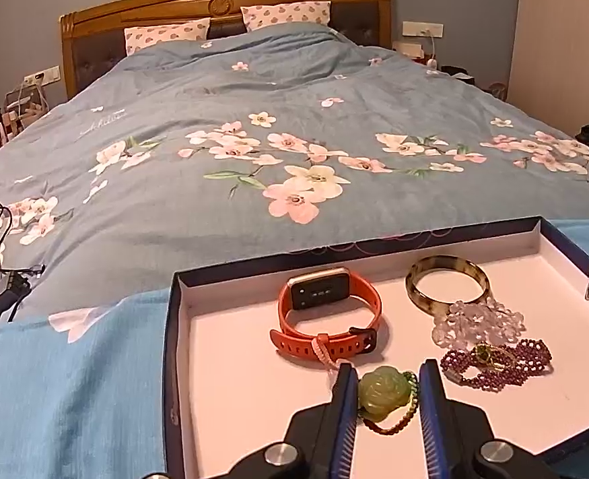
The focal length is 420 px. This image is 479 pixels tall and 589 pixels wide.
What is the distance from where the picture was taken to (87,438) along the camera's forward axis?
0.20 m

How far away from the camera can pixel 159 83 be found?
137.7cm

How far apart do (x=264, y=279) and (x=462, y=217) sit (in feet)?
1.08

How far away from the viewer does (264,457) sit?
3.06 inches

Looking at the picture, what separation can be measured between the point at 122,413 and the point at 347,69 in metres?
1.63

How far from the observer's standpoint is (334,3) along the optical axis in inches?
75.06

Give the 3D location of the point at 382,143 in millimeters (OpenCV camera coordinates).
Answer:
(180, -203, 844)

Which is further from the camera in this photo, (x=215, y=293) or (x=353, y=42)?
(x=353, y=42)

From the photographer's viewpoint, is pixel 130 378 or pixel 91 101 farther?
pixel 91 101

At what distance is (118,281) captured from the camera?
43.6 cm

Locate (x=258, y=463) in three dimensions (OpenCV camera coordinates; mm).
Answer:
(-9, 45, 76)

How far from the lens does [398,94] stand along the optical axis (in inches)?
46.00

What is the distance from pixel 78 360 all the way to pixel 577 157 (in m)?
0.94

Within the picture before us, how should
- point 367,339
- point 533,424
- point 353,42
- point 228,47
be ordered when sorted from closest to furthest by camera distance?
point 533,424, point 367,339, point 228,47, point 353,42

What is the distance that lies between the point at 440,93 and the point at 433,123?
0.987ft

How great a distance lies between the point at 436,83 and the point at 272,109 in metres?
0.63

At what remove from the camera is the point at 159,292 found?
0.31m

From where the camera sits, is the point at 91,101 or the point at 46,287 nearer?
the point at 46,287

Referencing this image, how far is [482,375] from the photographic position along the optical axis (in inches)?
8.47

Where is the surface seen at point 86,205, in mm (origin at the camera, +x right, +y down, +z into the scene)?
(-329, -57, 590)

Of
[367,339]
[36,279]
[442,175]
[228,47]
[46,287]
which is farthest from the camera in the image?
[228,47]

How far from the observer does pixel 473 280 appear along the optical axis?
0.958 ft

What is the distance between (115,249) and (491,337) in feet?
1.37
